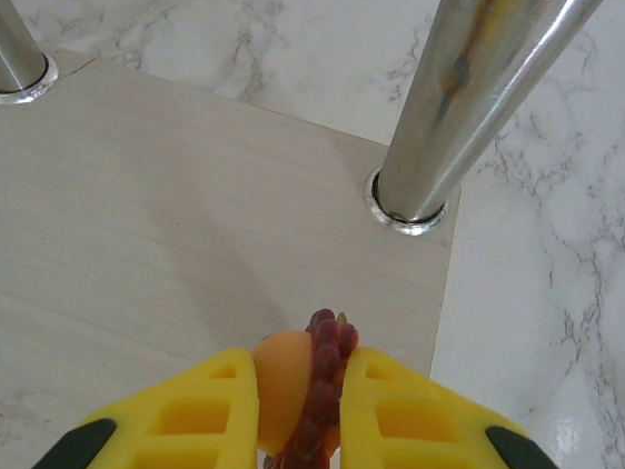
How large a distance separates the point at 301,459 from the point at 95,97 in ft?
0.50

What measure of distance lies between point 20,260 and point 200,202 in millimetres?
59

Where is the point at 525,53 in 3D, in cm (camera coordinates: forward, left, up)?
(9.6, -4.6, 3.9)

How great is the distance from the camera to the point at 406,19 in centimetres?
31.6

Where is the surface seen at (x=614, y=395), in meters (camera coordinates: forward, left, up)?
(0.204, -0.140, -0.075)

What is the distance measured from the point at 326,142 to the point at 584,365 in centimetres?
16.2

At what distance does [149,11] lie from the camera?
29.0cm

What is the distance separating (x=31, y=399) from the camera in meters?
0.12

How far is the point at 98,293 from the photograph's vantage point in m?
0.13

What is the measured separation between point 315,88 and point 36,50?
0.15 metres

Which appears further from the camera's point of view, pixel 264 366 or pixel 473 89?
pixel 473 89

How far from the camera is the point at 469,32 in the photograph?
0.306 feet

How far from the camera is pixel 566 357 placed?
0.21 meters

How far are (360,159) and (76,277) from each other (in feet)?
0.35

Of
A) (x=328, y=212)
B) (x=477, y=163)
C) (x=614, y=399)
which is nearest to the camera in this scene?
(x=328, y=212)

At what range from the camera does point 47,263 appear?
0.13 m

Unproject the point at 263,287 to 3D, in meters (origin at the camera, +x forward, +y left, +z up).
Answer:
(0.139, 0.016, -0.017)

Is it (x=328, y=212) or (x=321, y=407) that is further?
(x=328, y=212)

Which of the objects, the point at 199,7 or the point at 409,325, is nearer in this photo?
the point at 409,325

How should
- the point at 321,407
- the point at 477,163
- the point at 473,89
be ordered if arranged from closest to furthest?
the point at 321,407 → the point at 473,89 → the point at 477,163

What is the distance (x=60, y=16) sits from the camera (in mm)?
278

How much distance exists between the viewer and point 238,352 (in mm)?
88

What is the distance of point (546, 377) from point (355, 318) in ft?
0.40
